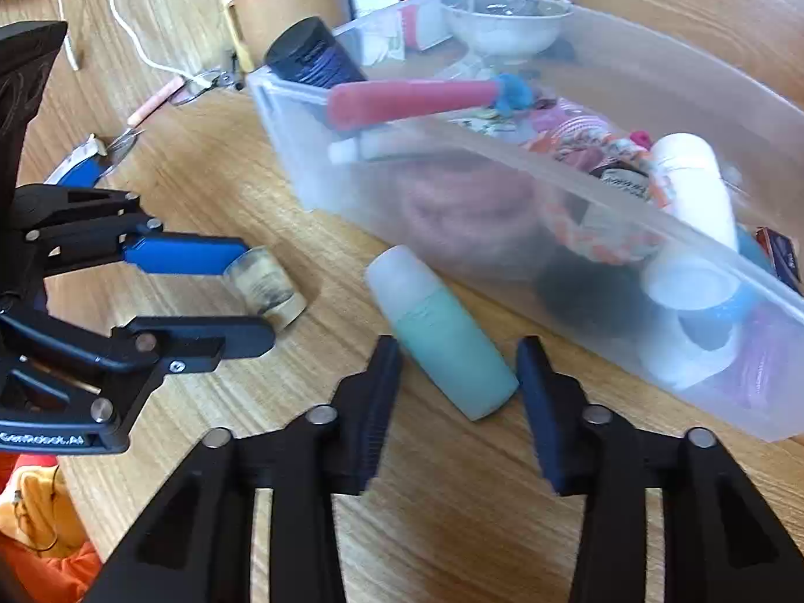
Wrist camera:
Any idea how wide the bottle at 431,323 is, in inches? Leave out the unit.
0.9
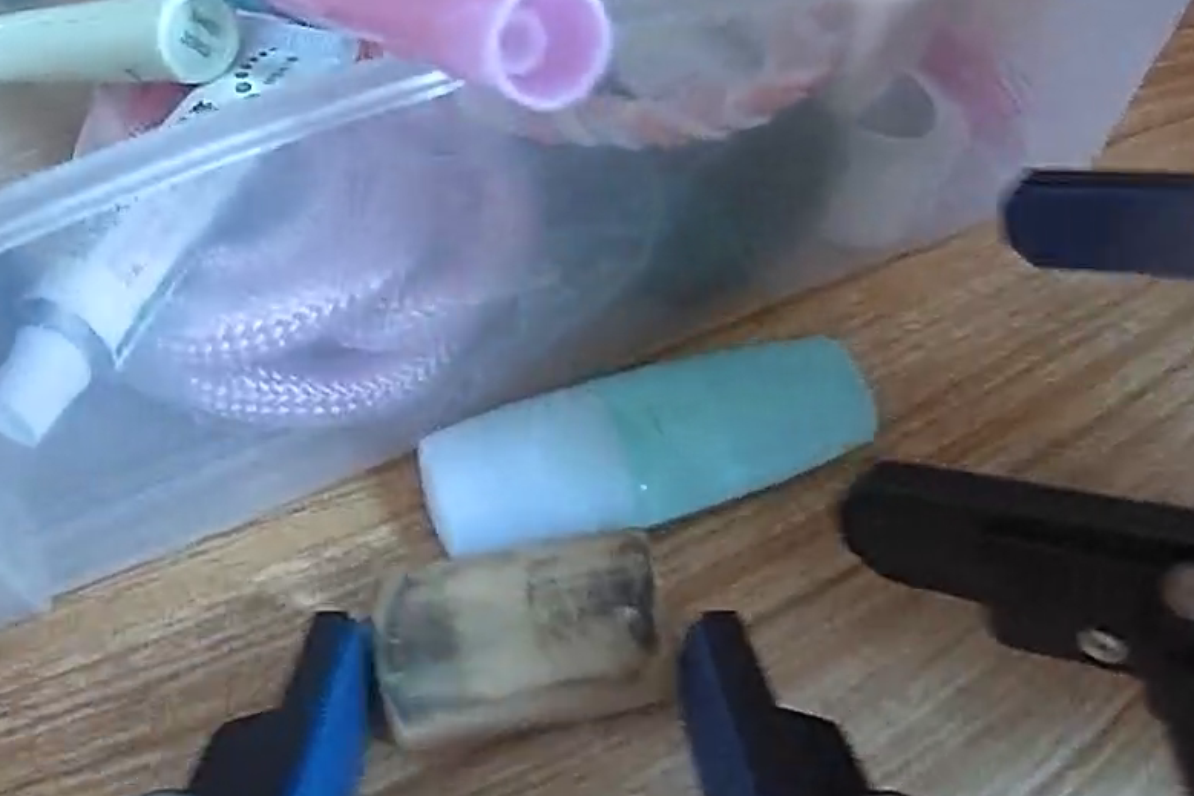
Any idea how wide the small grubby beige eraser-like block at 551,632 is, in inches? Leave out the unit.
0.9
